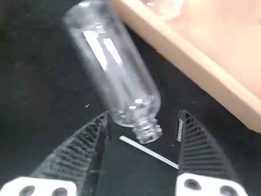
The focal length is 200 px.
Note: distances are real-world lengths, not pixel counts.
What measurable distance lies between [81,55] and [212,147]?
0.130 metres

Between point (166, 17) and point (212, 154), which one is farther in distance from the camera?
point (166, 17)

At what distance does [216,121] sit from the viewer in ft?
0.593

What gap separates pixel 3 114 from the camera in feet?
0.597

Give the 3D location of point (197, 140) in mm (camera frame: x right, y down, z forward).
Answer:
(33, 21, 103)

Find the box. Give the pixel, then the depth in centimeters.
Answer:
[195,68], 13.3 centimeters

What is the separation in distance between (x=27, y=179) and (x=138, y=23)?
113mm

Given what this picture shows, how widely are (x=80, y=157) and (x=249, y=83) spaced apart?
0.153m

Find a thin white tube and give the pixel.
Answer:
(148, 151)

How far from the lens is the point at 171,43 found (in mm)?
123

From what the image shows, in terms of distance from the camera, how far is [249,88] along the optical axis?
175 millimetres

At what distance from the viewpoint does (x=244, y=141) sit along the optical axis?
7.14 inches

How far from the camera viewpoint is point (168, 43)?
0.419ft

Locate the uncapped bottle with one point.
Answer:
(114, 72)

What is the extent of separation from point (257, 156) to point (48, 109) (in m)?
0.189

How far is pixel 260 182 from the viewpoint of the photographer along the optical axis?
18.3cm

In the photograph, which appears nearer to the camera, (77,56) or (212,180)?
(212,180)

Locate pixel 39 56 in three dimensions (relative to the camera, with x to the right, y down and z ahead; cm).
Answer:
(-8.2, -3.7, 17.9)

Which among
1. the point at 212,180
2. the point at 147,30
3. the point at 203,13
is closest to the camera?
the point at 212,180

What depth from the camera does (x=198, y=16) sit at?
0.173m
